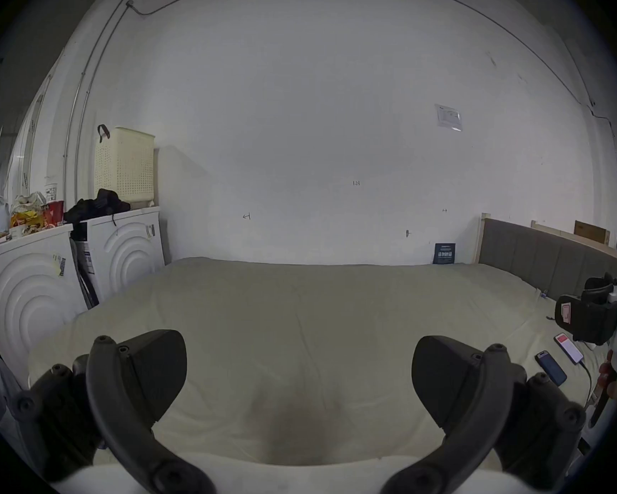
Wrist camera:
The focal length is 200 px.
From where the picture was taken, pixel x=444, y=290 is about 76.1cm away.
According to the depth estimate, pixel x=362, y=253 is 119.3cm from the camera.
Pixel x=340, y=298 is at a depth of 75.0cm.
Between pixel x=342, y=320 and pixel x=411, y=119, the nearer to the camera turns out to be pixel x=342, y=320.
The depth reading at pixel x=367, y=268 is 106.7cm.
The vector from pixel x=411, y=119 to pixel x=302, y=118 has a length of 67.5cm.
